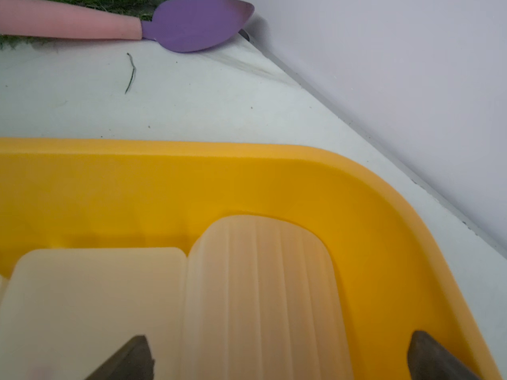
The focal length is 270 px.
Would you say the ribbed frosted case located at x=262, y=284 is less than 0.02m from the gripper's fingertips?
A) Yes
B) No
B
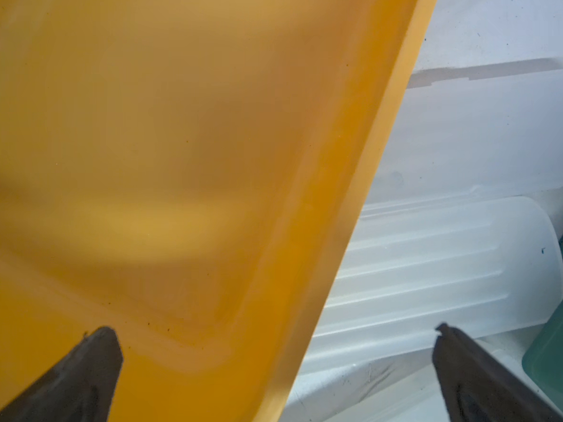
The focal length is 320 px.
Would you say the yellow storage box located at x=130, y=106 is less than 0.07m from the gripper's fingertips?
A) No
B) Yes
A
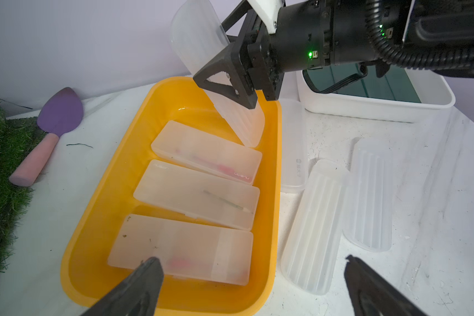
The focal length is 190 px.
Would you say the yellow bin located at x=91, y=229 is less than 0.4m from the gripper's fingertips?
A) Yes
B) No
A
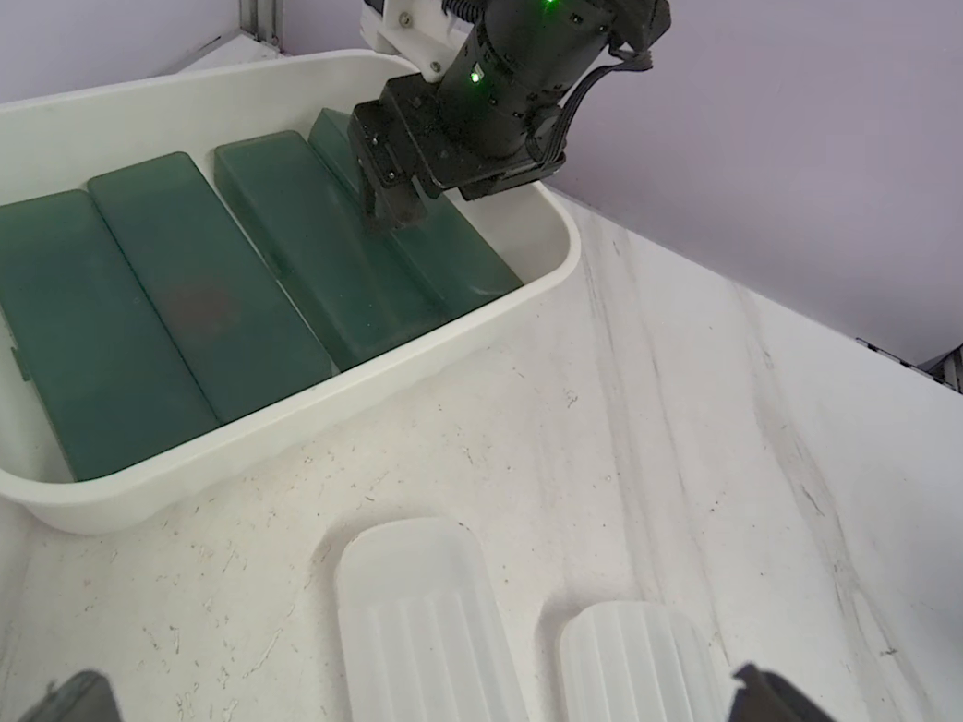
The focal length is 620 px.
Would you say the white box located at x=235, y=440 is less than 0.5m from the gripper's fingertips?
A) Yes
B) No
A
